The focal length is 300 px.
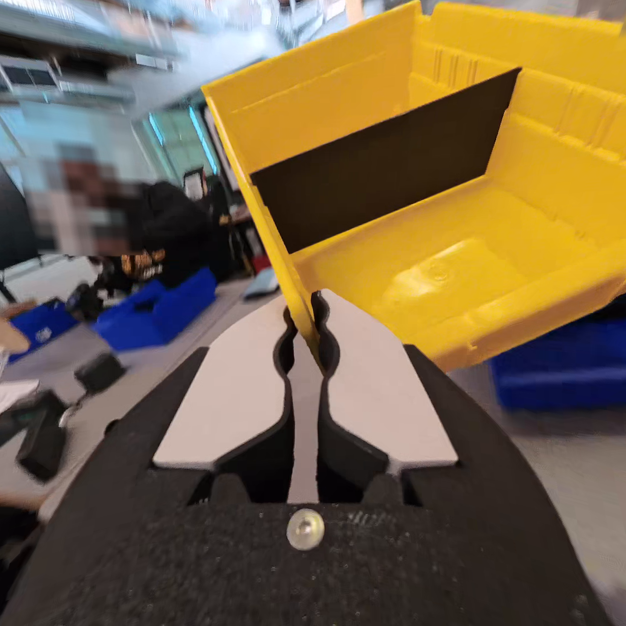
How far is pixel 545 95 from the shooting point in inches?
7.79

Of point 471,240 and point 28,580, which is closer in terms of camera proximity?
point 28,580

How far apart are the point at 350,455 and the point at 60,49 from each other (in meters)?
6.191

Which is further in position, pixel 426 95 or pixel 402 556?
pixel 426 95

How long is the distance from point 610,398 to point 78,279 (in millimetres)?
5283

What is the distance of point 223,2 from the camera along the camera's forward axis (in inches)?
160.29

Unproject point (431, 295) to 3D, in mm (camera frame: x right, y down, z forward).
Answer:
(81, -12, 208)

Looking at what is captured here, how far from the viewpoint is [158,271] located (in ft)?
4.166

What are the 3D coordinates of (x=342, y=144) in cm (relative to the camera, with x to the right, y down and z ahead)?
(2.0, -11.1, 20.3)

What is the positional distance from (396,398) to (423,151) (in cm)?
21.3

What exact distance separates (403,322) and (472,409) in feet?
0.424

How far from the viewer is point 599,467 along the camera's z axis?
0.821ft

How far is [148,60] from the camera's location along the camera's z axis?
4446mm

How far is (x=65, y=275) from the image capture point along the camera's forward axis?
4.072m

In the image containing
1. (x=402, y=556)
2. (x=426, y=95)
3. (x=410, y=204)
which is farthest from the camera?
(x=426, y=95)

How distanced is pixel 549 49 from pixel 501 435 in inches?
9.62

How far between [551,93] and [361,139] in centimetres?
11.9

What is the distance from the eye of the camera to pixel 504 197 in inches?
9.51

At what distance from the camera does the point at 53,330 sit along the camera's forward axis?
1.163 metres

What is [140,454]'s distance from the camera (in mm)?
63

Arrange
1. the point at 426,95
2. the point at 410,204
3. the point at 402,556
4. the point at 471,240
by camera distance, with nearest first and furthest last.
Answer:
the point at 402,556 < the point at 471,240 < the point at 410,204 < the point at 426,95

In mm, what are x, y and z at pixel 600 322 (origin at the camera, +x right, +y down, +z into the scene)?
(363, 13, 385)
